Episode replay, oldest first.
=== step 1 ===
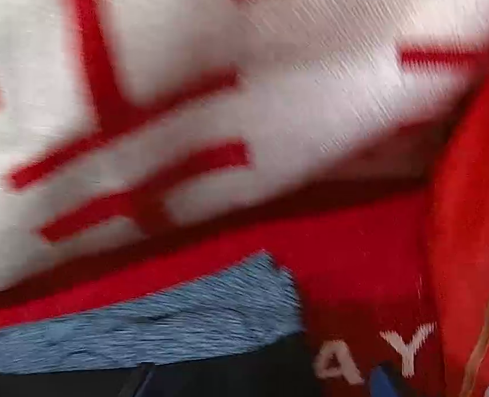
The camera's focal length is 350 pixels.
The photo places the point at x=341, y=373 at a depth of 7.3 inches.
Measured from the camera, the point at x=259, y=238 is 9.3 inches away.
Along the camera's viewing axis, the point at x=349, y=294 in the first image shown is 8.1 inches out.
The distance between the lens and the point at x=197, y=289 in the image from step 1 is 8.3 inches.
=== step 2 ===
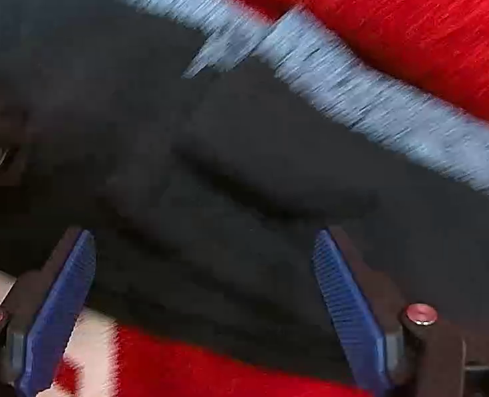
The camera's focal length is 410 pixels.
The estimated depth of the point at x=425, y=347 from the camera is 2.9 inches.
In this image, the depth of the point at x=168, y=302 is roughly 7.8 inches.
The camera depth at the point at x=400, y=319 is 3.2 inches.
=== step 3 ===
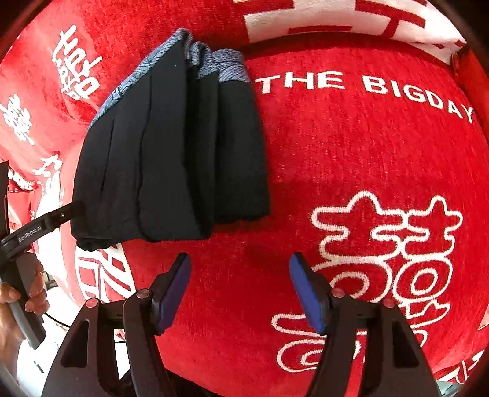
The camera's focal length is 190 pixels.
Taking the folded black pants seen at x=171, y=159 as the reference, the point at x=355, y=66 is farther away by 1.0 inches.
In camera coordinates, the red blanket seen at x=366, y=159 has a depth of 5.1 inches.
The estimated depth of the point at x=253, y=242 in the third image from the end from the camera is 9.3 inches.
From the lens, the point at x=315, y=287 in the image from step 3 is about 3.1 inches away.
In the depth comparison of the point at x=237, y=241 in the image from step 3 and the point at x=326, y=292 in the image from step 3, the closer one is the point at x=326, y=292 in the image from step 3.
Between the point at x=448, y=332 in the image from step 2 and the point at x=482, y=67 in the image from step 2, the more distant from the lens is the point at x=482, y=67 in the image from step 2.
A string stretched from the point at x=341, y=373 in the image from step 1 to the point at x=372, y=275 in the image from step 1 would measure 2.6 inches.
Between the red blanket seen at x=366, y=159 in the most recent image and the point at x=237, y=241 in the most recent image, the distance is 5.2 inches.
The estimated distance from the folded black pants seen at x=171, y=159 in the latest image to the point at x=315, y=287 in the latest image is 4.3 inches.
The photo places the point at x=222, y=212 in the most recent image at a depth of 5.0 inches.
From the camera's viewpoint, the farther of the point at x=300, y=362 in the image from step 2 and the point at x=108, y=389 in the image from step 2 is the point at x=300, y=362 in the image from step 2.
